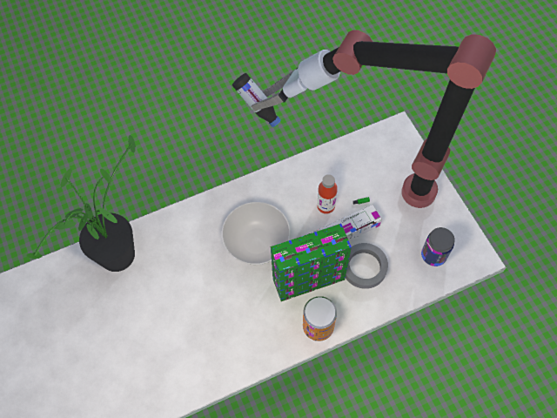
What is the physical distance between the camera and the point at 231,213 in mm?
1640

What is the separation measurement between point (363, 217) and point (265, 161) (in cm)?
106.7

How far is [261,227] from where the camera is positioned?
1674 mm

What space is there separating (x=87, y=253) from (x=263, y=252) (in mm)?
416

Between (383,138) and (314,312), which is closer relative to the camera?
(314,312)

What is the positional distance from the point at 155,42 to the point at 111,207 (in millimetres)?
816

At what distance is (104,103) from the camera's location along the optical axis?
2795 mm

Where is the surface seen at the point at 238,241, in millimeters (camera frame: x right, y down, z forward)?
(-100, 81, 1656)

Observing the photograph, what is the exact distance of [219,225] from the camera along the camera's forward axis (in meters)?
1.685

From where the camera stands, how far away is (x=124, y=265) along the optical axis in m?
1.607

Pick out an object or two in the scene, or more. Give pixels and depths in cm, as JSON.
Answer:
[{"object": "jar", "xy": [438, 246], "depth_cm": 153.9}, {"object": "bottle", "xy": [326, 194], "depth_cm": 160.4}]

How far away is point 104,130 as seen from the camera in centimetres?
273.6

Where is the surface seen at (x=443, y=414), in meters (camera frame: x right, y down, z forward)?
(0.547, 0.679, 2.215)

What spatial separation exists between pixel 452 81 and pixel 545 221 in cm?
144.0

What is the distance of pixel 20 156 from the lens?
2.688m

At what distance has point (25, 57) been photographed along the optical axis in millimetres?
2909

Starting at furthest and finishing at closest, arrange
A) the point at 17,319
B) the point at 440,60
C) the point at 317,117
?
the point at 317,117 > the point at 17,319 > the point at 440,60

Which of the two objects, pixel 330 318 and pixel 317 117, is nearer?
pixel 330 318
